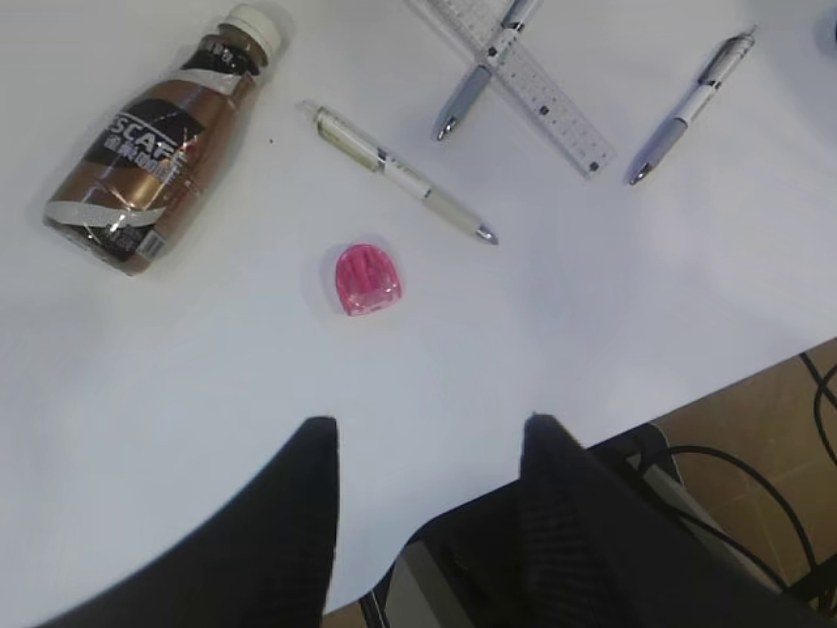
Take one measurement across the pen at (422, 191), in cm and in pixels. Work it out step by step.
Real size ≈ 14.9 cm
Edges: (302, 106), (496, 244)
Size in pixels = √((496 − 302)² + (244 − 106)²) = 238 px
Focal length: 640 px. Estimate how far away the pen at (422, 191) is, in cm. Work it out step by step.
Depth = focal length × real size / size in pixels = 640 × 14.9 / 238 = 40.1 cm
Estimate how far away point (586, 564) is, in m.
0.082
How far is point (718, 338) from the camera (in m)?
0.429
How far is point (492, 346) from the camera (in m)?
0.406
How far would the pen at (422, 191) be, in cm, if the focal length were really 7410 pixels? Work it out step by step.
Depth = focal length × real size / size in pixels = 7410 × 14.9 / 238 = 463.9 cm
